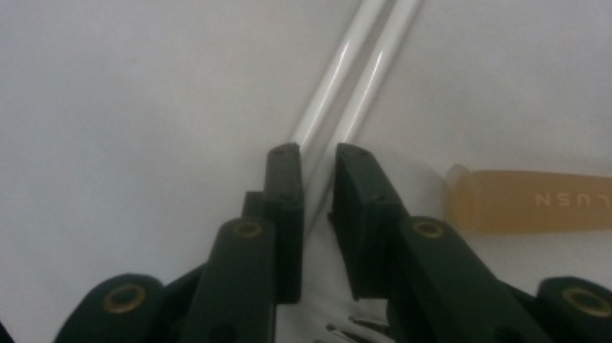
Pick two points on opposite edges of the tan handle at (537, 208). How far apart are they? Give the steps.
Physical size ≈ 1.6 cm
Endpoints: (536, 231), (540, 173)
Size in pixels = sqrt((540 - 536)^2 + (231 - 173)^2) = 58 px
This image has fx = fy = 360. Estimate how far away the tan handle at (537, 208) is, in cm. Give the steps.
Depth = focal length * physical size / size in pixels = 360 * 1.6 / 58 = 9.9 cm
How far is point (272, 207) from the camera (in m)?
0.071
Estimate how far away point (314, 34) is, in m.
0.121
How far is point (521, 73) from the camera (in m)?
0.114
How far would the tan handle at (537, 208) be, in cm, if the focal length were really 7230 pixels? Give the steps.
Depth = focal length * physical size / size in pixels = 7230 * 1.6 / 58 = 199.4 cm
